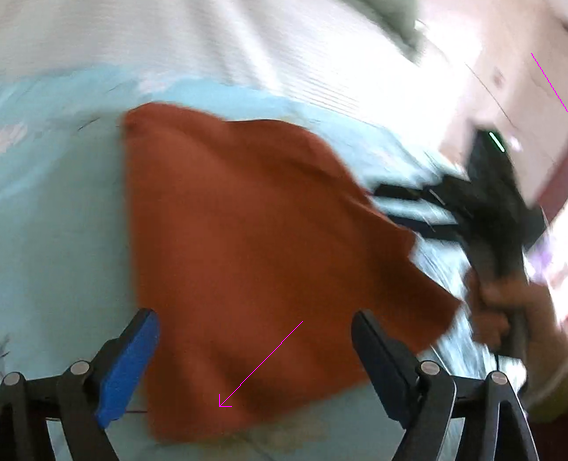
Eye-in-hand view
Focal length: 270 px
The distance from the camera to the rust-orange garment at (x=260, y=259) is 19.3 cm.
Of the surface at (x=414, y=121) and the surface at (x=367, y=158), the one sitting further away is the surface at (x=414, y=121).
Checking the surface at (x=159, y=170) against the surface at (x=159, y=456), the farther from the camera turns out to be the surface at (x=159, y=170).
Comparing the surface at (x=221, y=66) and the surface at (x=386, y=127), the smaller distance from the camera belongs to the surface at (x=221, y=66).
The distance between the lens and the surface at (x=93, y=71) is 26.8 cm.
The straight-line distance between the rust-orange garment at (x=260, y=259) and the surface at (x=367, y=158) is 29.8 cm.
